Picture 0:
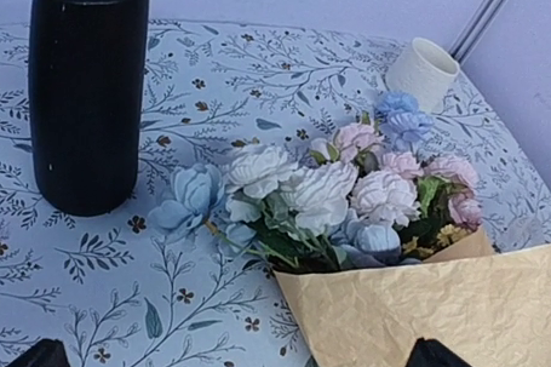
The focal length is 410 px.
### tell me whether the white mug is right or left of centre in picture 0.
Right

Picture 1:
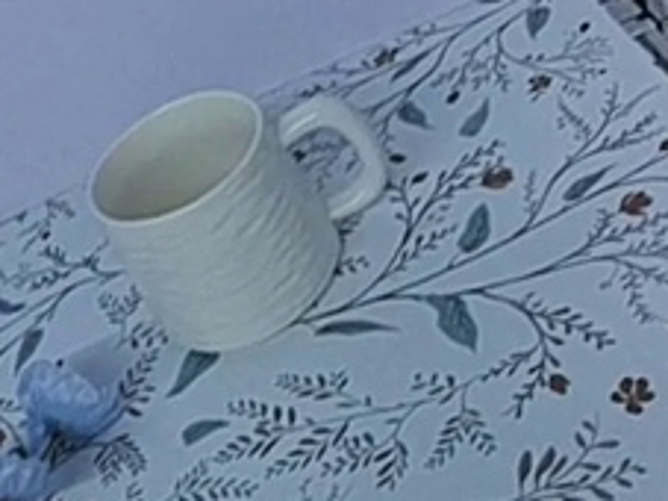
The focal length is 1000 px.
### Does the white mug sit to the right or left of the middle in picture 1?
Left

